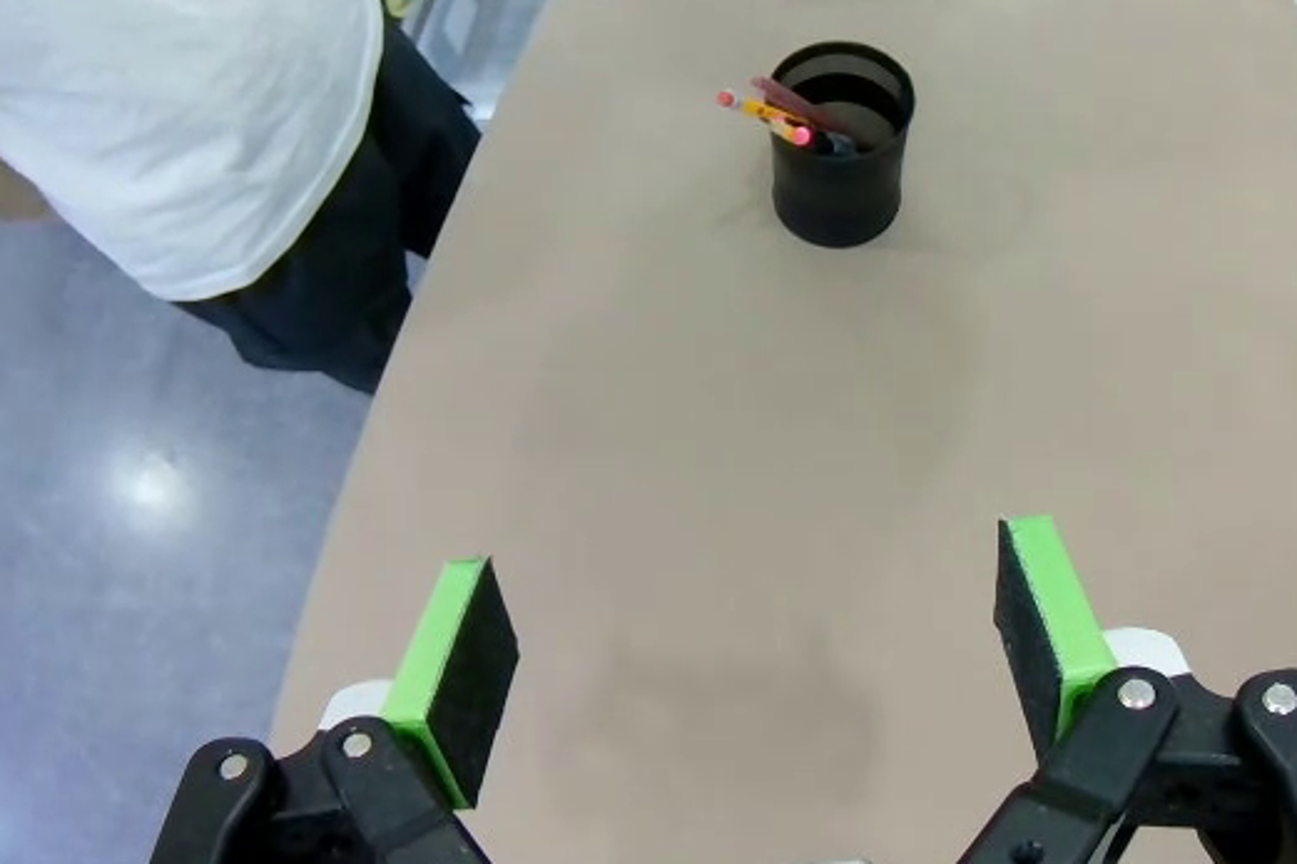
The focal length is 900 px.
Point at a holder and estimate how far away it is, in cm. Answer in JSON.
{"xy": [840, 170], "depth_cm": 47.8}
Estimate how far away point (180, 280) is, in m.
0.69
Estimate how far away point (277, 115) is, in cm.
65.0
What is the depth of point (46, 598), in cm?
144.7
